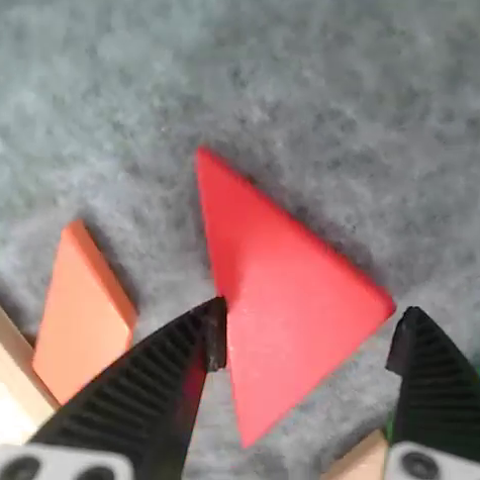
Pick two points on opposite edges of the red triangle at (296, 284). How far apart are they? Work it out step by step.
True size: about 3.9 cm
Opposite edges: (224, 297), (363, 273)
Size in the image = sqrt((363 - 224)^2 + (297 - 273)^2) = 141 px
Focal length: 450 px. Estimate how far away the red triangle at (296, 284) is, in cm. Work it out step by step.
Distance = focal length * true size / size in the image = 450 * 3.9 / 141 = 12.4 cm
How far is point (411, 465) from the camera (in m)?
0.073
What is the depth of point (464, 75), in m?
0.109
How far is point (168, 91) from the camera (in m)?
0.116
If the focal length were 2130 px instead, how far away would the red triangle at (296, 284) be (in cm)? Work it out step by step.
Distance = focal length * true size / size in the image = 2130 * 3.9 / 141 = 58.9 cm
